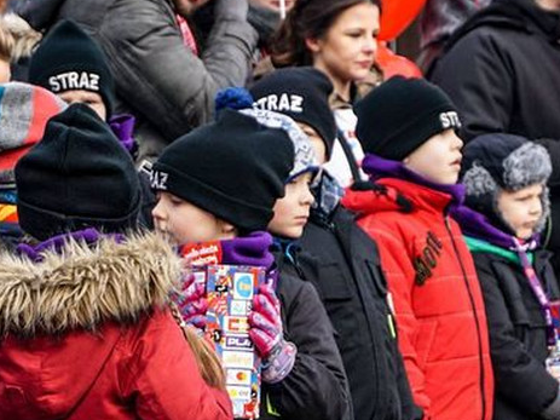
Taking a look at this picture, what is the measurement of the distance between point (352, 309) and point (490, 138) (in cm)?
134

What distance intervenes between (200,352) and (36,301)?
0.50 metres

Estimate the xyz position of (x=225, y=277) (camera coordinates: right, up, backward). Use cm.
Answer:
(-13, -17, -514)

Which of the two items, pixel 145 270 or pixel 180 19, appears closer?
pixel 145 270

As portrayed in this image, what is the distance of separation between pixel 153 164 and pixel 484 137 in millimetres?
1901

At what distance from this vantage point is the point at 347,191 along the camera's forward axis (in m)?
6.57

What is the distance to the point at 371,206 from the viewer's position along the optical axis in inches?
258

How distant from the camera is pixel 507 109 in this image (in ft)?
25.0

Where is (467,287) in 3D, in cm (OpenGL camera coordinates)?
(60, -25, -658)

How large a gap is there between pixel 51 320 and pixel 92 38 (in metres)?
1.83

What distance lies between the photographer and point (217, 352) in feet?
16.6

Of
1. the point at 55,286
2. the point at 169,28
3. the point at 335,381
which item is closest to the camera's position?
the point at 55,286

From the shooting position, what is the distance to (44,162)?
14.7 ft

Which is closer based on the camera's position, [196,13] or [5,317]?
[5,317]

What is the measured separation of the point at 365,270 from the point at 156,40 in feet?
3.49

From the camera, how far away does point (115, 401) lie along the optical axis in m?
4.43

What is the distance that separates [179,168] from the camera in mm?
5245

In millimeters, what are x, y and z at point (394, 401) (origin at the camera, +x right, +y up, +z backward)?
(331, -551, -5976)

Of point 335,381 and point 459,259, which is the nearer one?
point 335,381

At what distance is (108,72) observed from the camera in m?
5.80

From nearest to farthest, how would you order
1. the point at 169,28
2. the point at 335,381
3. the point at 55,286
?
the point at 55,286 → the point at 335,381 → the point at 169,28

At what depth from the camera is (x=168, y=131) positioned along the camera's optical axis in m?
6.61

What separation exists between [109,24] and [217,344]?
1699 millimetres
